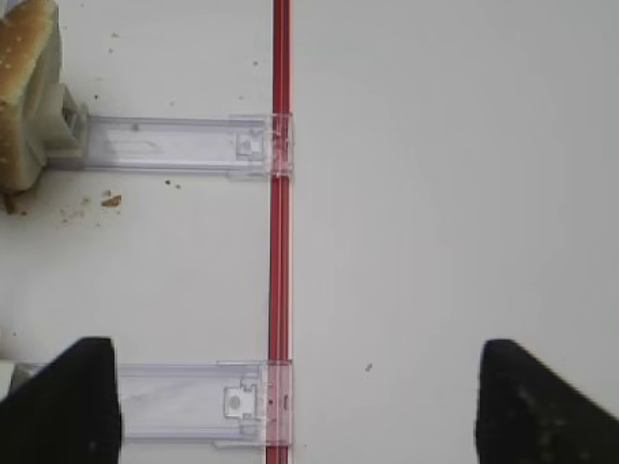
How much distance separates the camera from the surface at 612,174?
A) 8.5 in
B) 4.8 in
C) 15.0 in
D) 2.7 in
C
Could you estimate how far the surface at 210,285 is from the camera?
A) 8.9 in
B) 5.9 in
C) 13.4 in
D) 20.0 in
C
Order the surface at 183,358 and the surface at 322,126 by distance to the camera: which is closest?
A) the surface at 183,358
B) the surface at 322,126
A
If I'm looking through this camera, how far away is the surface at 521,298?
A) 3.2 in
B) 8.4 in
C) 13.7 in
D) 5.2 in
C
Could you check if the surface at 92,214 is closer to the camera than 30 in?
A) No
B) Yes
B
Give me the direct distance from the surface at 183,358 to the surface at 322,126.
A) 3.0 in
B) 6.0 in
B
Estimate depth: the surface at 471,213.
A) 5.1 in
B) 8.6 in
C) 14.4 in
C
